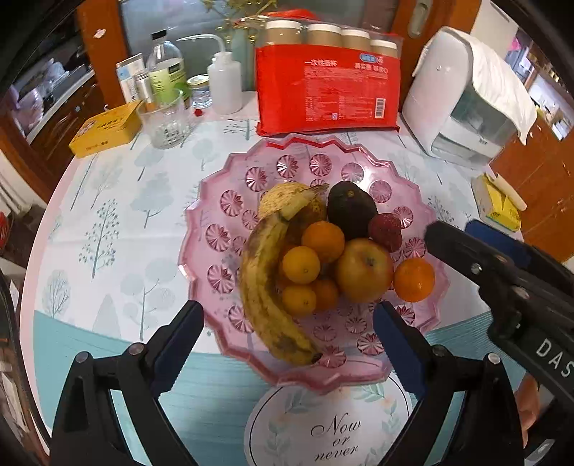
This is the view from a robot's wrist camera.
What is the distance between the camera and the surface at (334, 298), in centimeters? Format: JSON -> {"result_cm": 20.5}
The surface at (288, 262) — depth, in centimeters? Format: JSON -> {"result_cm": 17.9}
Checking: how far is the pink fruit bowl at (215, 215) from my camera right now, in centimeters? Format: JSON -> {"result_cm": 21.4}
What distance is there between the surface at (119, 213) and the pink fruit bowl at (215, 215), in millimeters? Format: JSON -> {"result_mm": 187}
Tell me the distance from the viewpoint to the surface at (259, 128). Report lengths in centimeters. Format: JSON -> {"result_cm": 33.9}
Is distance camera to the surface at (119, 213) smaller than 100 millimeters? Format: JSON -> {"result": false}
